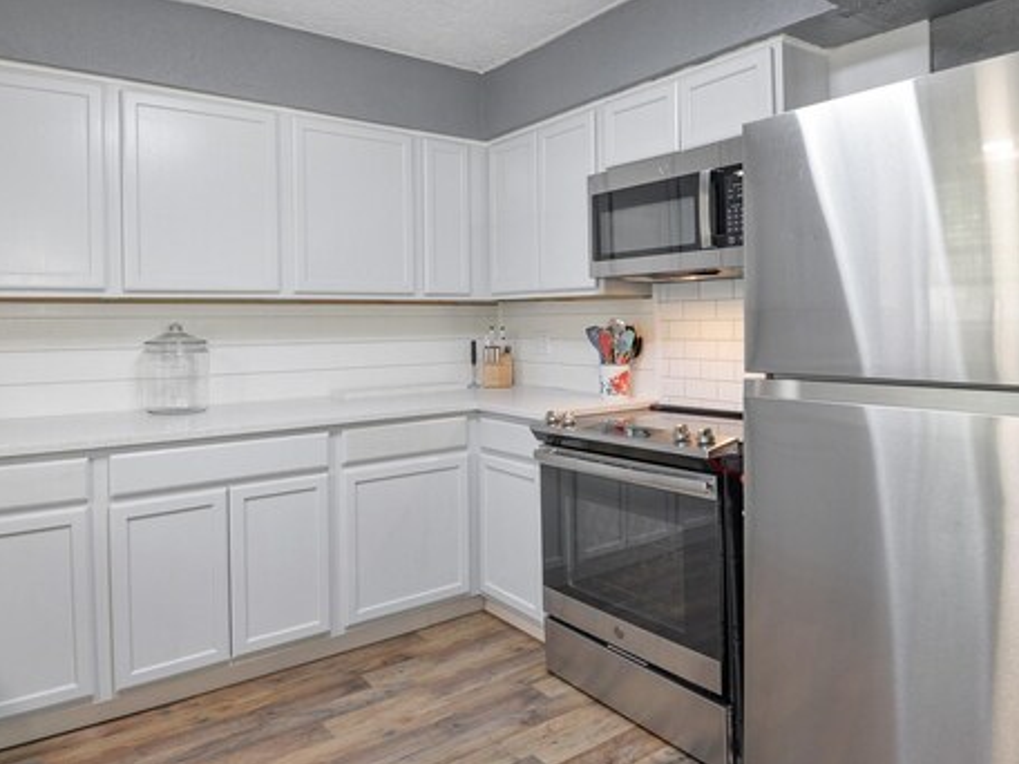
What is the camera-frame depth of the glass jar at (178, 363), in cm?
295.5
